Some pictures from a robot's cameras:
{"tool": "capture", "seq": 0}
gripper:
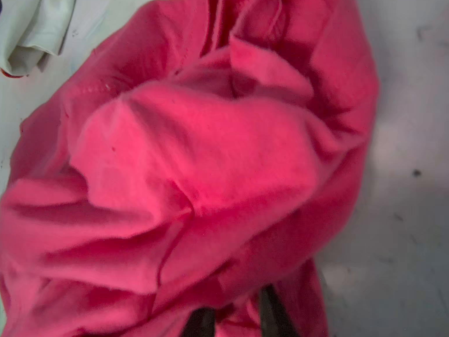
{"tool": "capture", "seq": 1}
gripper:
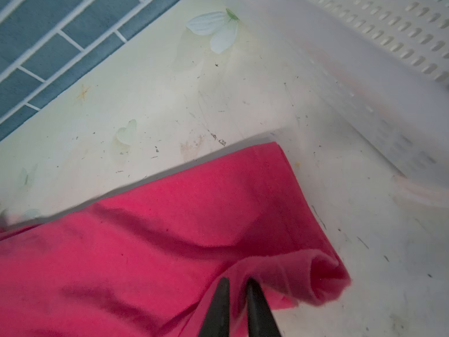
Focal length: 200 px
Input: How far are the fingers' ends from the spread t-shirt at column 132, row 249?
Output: The fingertips are 129 millimeters from the spread t-shirt at column 132, row 249.
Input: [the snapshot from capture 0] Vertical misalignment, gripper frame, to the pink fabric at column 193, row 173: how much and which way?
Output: 53 millimeters up.
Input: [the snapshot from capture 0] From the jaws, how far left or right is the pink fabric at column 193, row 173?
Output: Should be 15 millimeters to the left.
